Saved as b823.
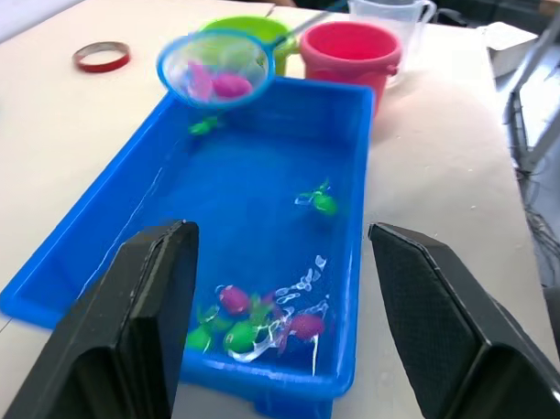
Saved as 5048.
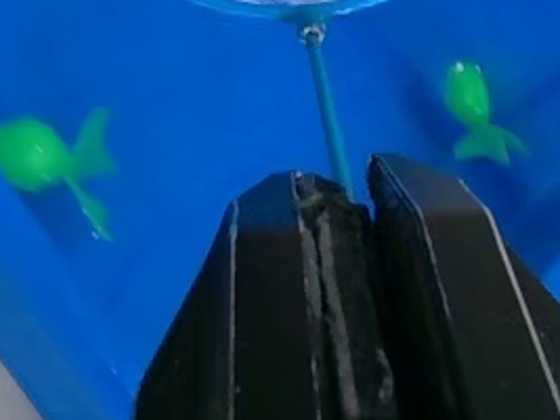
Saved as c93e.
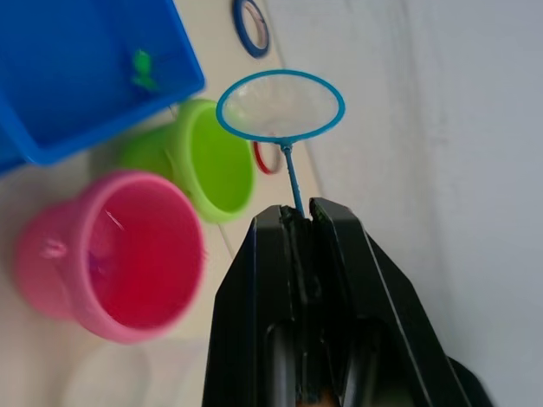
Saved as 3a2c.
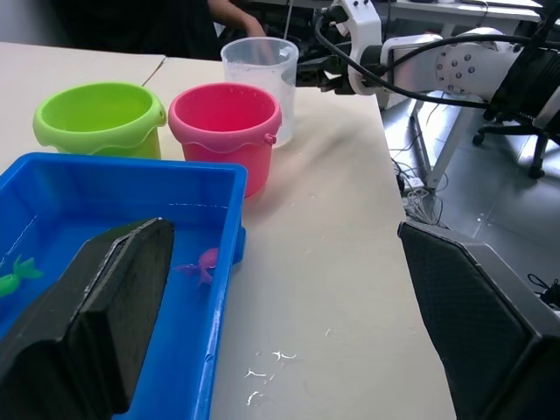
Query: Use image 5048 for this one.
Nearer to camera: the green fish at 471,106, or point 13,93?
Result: Point 13,93.
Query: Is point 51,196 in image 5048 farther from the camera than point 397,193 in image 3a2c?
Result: No.
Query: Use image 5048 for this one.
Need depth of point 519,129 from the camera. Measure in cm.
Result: ~28 cm.
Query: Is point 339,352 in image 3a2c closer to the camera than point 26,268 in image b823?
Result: No.
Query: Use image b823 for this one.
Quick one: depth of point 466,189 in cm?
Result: ~37 cm.
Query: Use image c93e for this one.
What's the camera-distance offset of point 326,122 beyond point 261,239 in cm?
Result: ~12 cm.
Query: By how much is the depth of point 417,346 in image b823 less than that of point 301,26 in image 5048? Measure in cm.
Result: 12 cm.
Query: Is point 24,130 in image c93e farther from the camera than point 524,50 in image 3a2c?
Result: No.
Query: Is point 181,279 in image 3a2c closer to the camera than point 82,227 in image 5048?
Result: No.
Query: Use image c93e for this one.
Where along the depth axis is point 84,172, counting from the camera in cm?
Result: ~27 cm.
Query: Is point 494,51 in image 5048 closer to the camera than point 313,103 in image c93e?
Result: No.
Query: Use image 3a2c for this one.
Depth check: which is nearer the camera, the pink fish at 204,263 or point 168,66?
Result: The pink fish at 204,263.
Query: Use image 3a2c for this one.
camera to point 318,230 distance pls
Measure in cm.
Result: ~35 cm.
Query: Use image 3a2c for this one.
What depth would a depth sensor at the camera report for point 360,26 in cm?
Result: ~37 cm.
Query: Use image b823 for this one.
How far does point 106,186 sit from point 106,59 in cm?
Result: ~42 cm.
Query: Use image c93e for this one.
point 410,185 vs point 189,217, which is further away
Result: Point 410,185.
